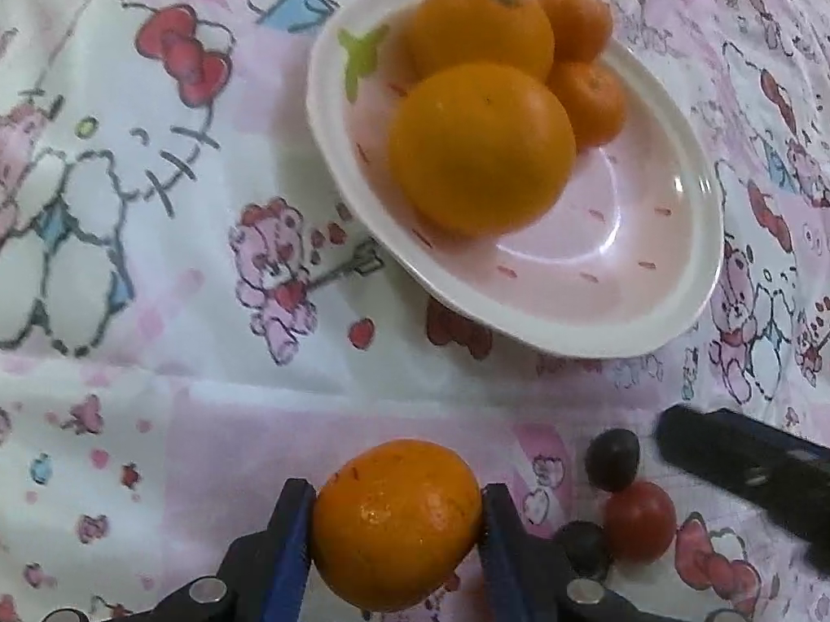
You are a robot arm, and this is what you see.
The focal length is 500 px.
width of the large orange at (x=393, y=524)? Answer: About 4.1 cm.
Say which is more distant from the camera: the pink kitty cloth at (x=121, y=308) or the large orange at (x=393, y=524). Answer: The pink kitty cloth.
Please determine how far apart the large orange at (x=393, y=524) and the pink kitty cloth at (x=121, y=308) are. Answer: About 9.8 cm.
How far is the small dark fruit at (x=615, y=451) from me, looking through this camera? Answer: About 17.3 cm.
